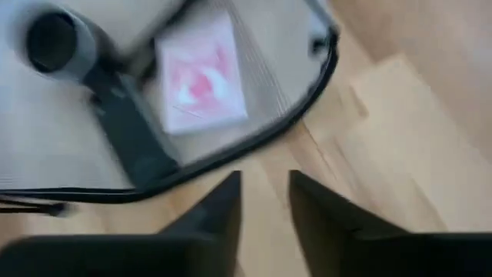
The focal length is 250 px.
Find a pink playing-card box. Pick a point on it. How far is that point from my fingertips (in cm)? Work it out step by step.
Where the fingertips would meet: at (268, 182), depth ~ 10.9 cm
Pink playing-card box: at (204, 98), depth ~ 21.8 cm
Forward = object depth - fingertip depth = 21.8 - 10.9 = 10.9 cm
Right of the fingertips ~ -4.5 cm
Down from the fingertips ~ -5.4 cm
Straight-line distance = sqrt(forward**2 + right**2 + down**2) = sqrt(10.9**2 + (-4.5)**2 + (-5.4)**2) = 13.0 cm
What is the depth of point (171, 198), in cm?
20.6
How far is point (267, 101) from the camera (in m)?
0.20
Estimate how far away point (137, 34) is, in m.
0.25
